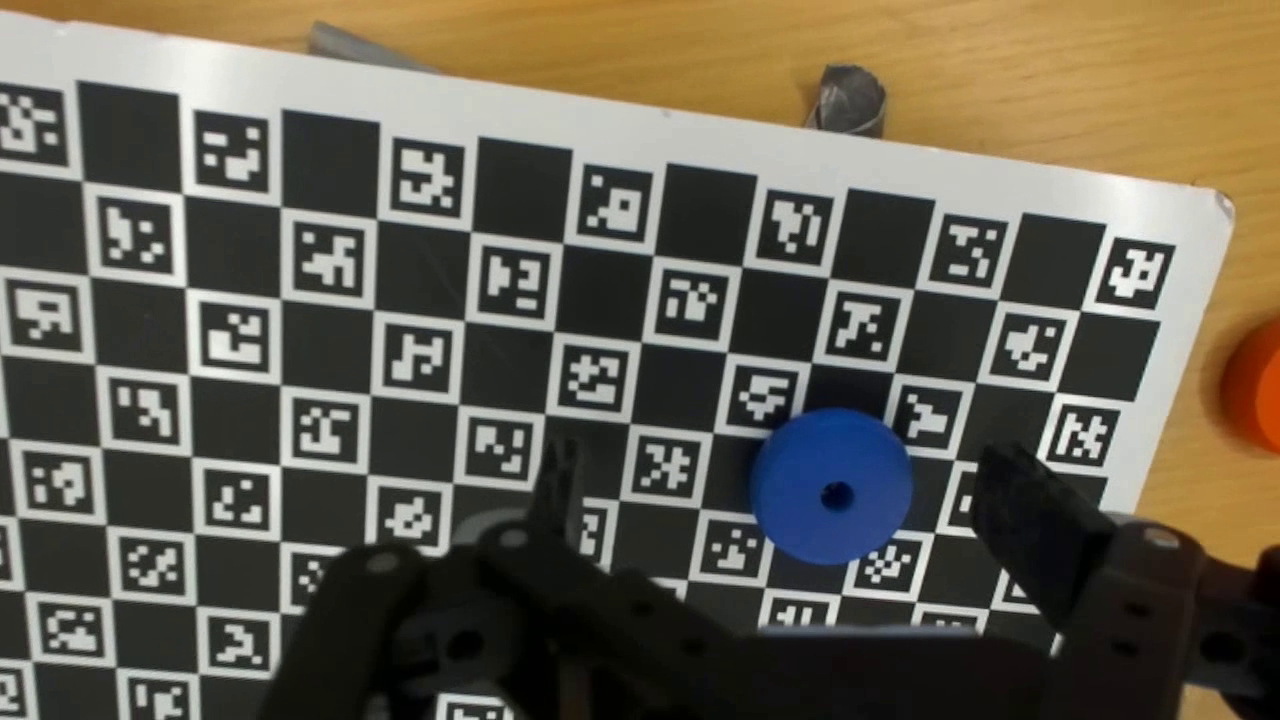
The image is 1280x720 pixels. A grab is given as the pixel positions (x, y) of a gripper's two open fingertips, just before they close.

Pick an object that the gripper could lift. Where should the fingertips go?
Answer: [[719, 542], [937, 411]]

